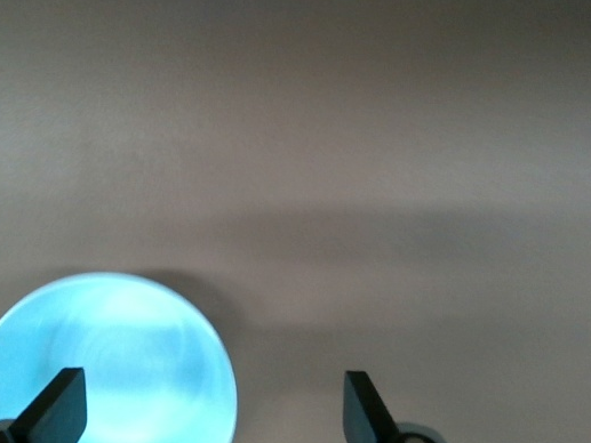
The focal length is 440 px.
1. Side of the blue bowl at x=104, y=378 with respect to the end effector: left or right?
Should be left.
2. How deep is the blue bowl at x=104, y=378 relative to the fingertips, in the gripper's pointing direction?
Looks like 2.5 inches.
